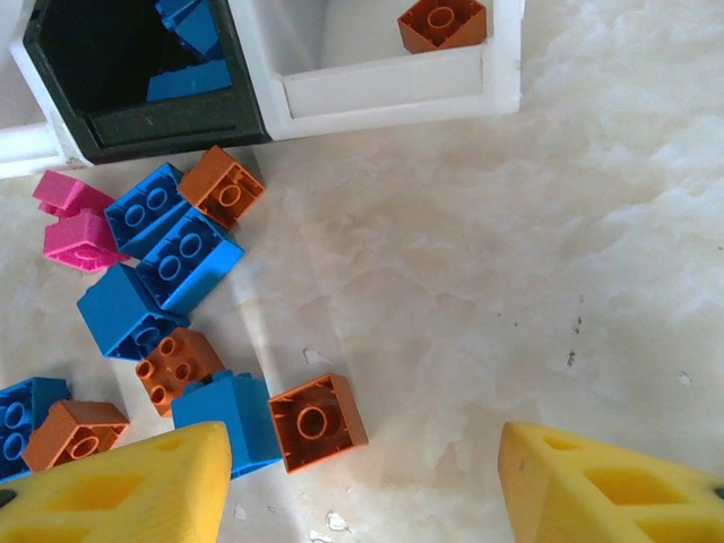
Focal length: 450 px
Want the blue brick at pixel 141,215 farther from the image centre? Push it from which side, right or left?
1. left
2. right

2

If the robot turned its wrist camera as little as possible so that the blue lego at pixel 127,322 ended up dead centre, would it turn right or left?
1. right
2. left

2

